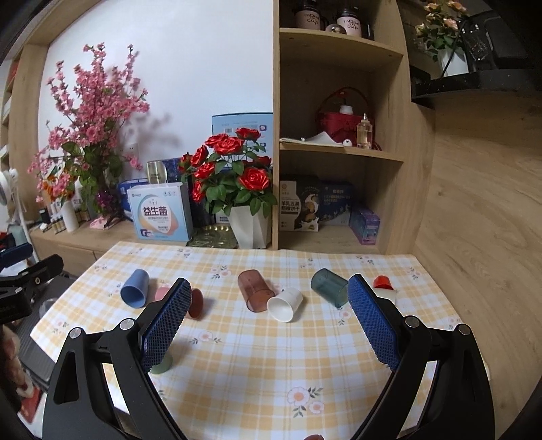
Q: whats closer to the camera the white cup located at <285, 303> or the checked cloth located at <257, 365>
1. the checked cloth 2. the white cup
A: 1
